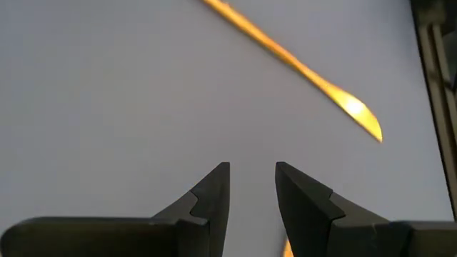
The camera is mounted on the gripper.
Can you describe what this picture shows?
Two black gripper fingers hover over a plain grey surface where a shiny gold-orange, knife-like utensil lies, with part of another orange object visible near the fingertips.
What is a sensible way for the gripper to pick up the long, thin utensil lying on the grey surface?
Close the fingers across its narrow handle, gripping from both sides.
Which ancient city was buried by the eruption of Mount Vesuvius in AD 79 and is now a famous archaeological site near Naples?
Pompeii was buried by that eruption.
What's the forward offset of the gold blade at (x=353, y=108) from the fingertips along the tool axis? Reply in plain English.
0.079 meters or so.
